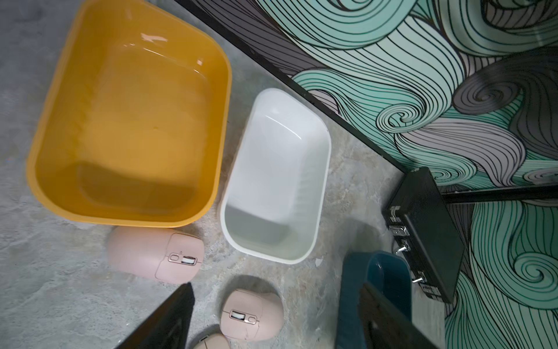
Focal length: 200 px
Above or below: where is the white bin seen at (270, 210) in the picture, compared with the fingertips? above
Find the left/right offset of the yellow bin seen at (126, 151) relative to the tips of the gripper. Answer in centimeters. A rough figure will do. left by 19
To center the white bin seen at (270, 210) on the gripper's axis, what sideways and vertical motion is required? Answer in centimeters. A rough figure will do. left by 1 and down by 12
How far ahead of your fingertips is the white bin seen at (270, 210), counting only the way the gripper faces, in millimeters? 228
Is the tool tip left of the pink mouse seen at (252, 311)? no
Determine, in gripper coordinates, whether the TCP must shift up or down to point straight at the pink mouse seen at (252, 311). down
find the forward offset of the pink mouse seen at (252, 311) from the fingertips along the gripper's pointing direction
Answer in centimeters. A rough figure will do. 10
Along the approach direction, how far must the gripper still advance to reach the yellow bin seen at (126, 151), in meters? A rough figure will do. 0.18
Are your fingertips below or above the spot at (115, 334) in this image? above
